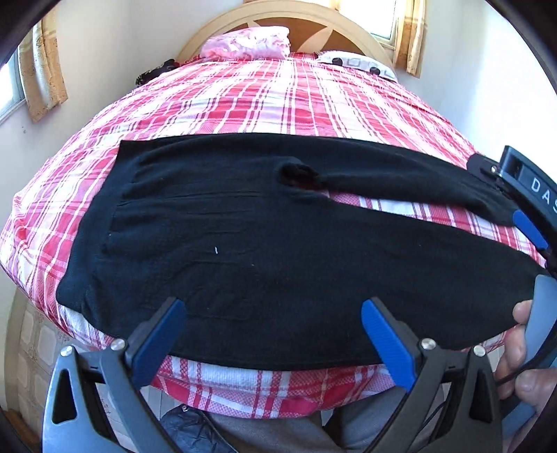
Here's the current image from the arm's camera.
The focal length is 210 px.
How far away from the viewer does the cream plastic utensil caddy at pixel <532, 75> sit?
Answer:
I can't tell, because I don't see any cream plastic utensil caddy.
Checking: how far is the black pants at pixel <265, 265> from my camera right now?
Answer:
0.163 metres
